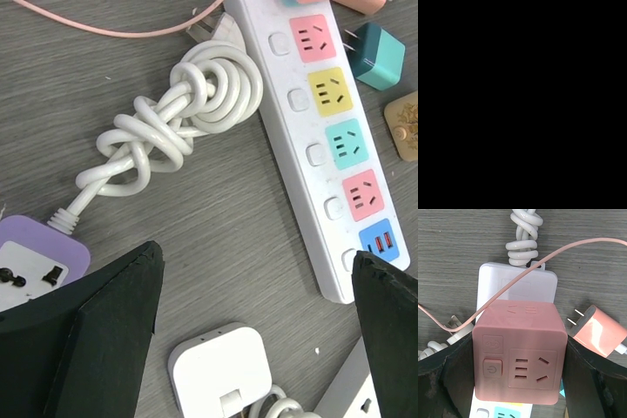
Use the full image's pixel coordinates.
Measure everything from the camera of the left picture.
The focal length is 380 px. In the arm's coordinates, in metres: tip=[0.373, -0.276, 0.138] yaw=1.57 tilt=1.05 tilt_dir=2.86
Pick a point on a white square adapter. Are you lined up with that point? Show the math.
White square adapter: at (222, 370)
Going straight down, the gripper lands at: (181, 254)
Error right in the image ≈ 0.027 m
Error up in the image ≈ -0.077 m
Image right, in the arm's axes = (cos(yaw), sin(yaw)) = (cos(1.57), sin(1.57)) = (0.001, 1.000)
Image up, in the arm's axes = (-sin(yaw), cos(yaw)) = (-1.000, 0.001)
Move = error right × image right + error up × image up = 0.027 × (0.001, 1.000) + (-0.077) × (-1.000, 0.001) = (0.077, 0.027) m
Goal = tip + move = (0.373, -0.276) + (0.077, 0.027) = (0.450, -0.249) m
Length of the move = √(0.077² + 0.027²) = 0.082 m
Lined up (within 0.02 m)? 0.082 ≥ 0.02, so no
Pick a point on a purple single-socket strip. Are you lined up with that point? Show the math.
Purple single-socket strip: at (26, 275)
Going straight down, the gripper lands at: (181, 254)
Error right in the image ≈ -0.088 m
Error up in the image ≈ -0.011 m
Image right, in the arm's axes = (cos(yaw), sin(yaw)) = (cos(1.57), sin(1.57)) = (0.001, 1.000)
Image up, in the arm's axes = (-sin(yaw), cos(yaw)) = (-1.000, 0.001)
Move = error right × image right + error up × image up = -0.088 × (0.001, 1.000) + (-0.011) × (-1.000, 0.001) = (0.011, -0.088) m
Goal = tip + move = (0.373, -0.276) + (0.011, -0.088) = (0.384, -0.364) m
Length of the move = √(0.011² + (-0.088)²) = 0.089 m
Lined up (within 0.02 m)? 0.089 ≥ 0.02, so no
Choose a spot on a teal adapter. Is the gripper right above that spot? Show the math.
Teal adapter: at (374, 54)
Going straight down, the gripper lands at: (181, 254)
Error right in the image ≈ 0.151 m
Error up in the image ≈ 0.166 m
Image right, in the arm's axes = (cos(yaw), sin(yaw)) = (cos(1.57), sin(1.57)) = (0.001, 1.000)
Image up, in the arm's axes = (-sin(yaw), cos(yaw)) = (-1.000, 0.001)
Move = error right × image right + error up × image up = 0.151 × (0.001, 1.000) + 0.166 × (-1.000, 0.001) = (-0.166, 0.151) m
Goal = tip + move = (0.373, -0.276) + (-0.166, 0.151) = (0.207, -0.125) m
Length of the move = √((-0.166)² + 0.151²) = 0.224 m
Lined up (within 0.02 m)? 0.224 ≥ 0.02, so no
